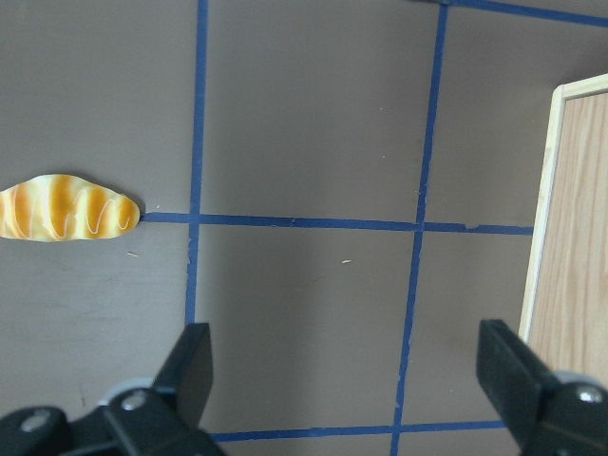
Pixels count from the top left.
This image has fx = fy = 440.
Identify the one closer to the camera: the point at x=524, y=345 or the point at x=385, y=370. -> point at x=524, y=345
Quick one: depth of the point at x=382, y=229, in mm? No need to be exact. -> 486
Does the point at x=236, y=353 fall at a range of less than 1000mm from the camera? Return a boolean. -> true
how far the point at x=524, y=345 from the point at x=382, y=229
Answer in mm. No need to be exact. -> 362
